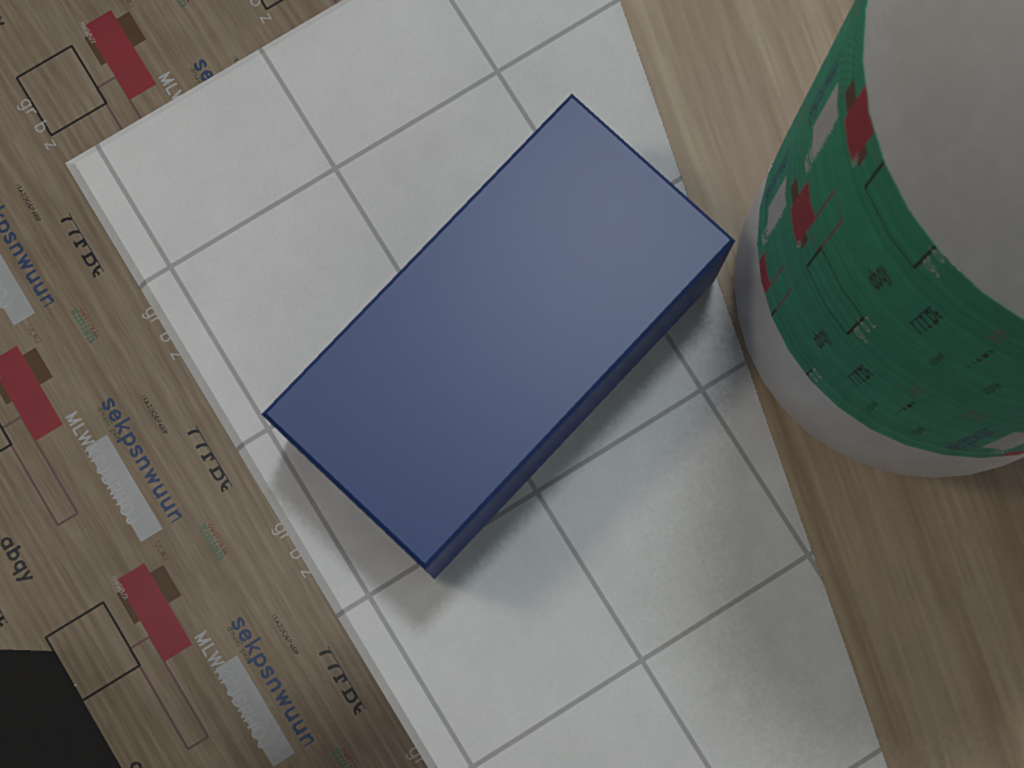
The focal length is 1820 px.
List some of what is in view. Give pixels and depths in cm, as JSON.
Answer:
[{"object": "block", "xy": [501, 335], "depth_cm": 36.8}]

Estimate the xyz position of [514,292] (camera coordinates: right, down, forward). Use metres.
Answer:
(0.001, -0.019, 0.369)

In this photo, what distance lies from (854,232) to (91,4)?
102.3 centimetres

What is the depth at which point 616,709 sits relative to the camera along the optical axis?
1.310ft

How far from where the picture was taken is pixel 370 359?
367mm

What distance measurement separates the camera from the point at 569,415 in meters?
0.366

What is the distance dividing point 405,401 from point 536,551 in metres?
0.058

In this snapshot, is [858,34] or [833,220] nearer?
[858,34]

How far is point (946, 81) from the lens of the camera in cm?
22.1

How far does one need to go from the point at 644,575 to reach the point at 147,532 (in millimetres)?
813

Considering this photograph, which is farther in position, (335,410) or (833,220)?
(335,410)

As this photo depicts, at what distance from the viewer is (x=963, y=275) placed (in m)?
0.255

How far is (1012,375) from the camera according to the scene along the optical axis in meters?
0.283

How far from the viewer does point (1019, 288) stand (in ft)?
0.802

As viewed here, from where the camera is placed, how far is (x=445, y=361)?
0.367 meters

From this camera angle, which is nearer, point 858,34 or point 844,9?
point 858,34

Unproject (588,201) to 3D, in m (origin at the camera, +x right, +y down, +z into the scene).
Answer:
(0.016, -0.037, 0.372)

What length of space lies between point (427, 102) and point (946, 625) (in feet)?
0.545
